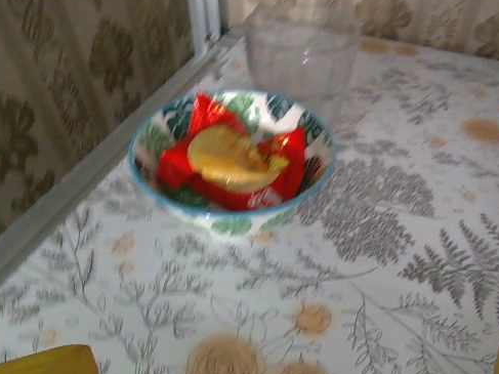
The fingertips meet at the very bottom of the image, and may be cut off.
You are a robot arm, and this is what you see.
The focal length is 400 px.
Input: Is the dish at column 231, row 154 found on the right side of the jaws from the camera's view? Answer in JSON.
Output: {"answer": false}
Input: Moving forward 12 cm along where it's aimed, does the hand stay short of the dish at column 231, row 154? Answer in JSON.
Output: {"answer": true}
